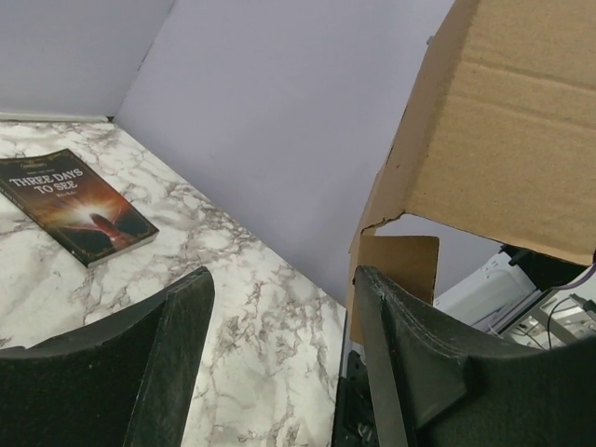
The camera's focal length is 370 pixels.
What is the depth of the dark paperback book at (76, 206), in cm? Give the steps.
True span ≈ 20.9 cm
Edges: (19, 158), (127, 250)
Span in the image = sqrt((127 - 19)^2 + (250 - 158)^2) = 142 px
Depth = focal length * true span / span in the image = 370 * 20.9 / 142 = 54.5 cm
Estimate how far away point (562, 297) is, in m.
0.814
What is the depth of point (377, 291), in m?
0.112
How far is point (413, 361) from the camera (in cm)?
7.7
